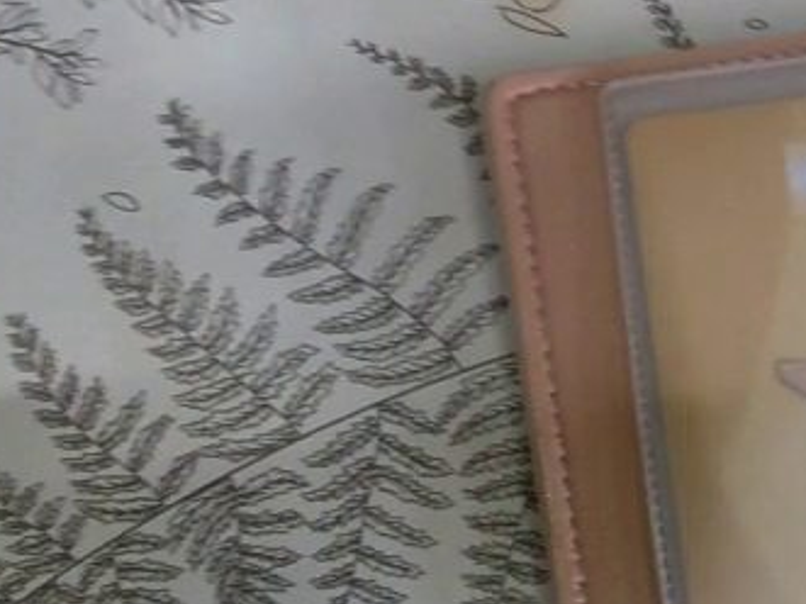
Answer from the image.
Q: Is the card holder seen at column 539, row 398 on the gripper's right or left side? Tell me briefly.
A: That's right.
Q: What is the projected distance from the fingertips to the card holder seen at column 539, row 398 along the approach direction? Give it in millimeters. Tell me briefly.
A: The card holder seen at column 539, row 398 is 38 mm ahead.
